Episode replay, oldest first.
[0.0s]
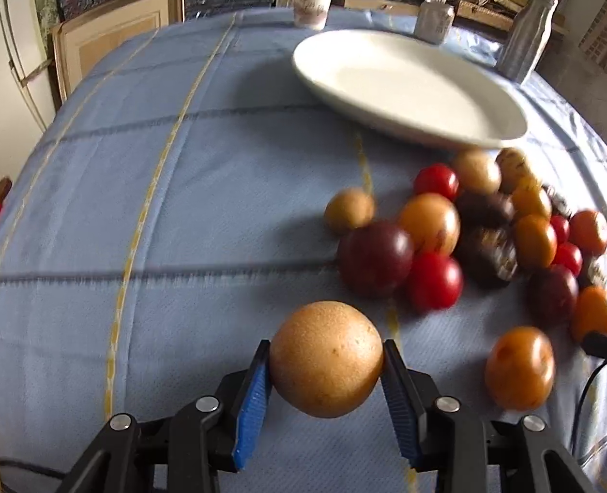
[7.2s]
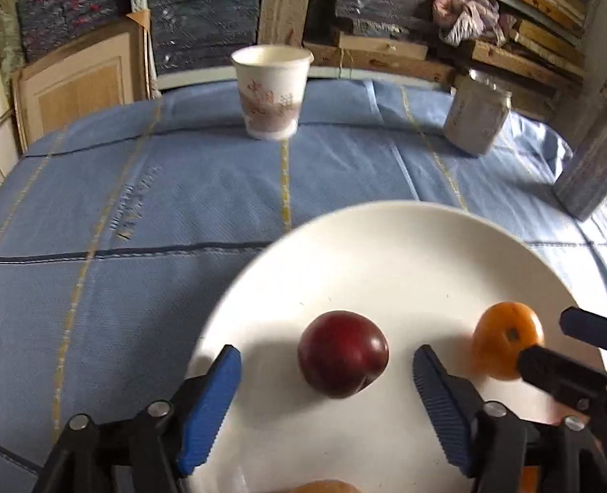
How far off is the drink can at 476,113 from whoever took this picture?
25.7 cm.
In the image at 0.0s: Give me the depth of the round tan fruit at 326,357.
9.4 cm.
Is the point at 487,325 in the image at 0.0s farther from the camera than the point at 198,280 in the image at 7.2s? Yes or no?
No.
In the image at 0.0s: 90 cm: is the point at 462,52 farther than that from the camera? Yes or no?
No.
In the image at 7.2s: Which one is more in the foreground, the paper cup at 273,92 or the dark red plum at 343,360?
The dark red plum.
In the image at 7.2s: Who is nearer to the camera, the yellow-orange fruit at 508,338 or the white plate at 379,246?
The yellow-orange fruit.
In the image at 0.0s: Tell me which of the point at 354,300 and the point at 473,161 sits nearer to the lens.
The point at 354,300.
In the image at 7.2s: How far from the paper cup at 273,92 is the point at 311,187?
9.4 cm.
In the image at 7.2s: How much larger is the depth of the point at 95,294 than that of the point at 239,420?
5.1 cm.
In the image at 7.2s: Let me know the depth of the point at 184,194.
22.7 cm.
